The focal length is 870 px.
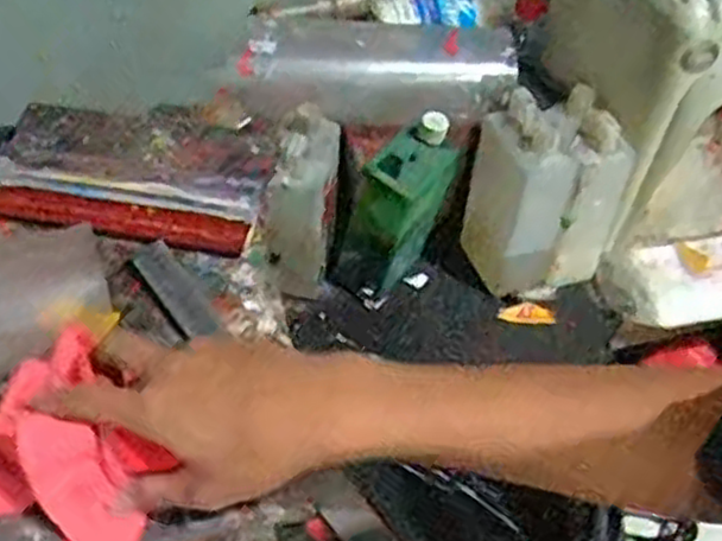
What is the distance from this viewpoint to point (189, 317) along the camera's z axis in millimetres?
585

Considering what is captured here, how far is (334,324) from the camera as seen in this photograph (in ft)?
3.083

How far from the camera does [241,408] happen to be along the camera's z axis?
1.366 ft

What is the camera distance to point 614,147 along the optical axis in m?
0.865

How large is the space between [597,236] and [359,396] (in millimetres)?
566

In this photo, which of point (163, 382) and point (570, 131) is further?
point (570, 131)

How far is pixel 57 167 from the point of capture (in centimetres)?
63.0

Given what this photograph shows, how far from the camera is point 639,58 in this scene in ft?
2.693

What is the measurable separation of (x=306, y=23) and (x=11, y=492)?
538 millimetres

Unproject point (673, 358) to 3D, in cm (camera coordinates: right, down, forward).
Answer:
(38.3, 10.9, 110.4)

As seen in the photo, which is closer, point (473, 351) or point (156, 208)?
point (156, 208)

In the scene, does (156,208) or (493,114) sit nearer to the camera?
(156,208)

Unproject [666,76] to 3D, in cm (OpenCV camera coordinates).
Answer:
(27.9, -17.8, 82.5)

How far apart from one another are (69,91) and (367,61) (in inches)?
14.34

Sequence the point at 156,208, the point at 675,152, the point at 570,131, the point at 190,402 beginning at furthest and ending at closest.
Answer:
the point at 675,152 > the point at 570,131 > the point at 156,208 > the point at 190,402

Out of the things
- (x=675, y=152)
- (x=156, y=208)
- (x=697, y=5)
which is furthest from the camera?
(x=675, y=152)

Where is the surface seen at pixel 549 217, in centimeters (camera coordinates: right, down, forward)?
(18.6, -5.2, 88.2)

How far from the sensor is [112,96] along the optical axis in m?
1.004

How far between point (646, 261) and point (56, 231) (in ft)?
2.097

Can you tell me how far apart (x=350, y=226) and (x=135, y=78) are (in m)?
0.325

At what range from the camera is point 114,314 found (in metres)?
0.579

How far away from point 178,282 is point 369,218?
32.8cm

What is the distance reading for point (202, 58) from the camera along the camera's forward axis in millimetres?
1003
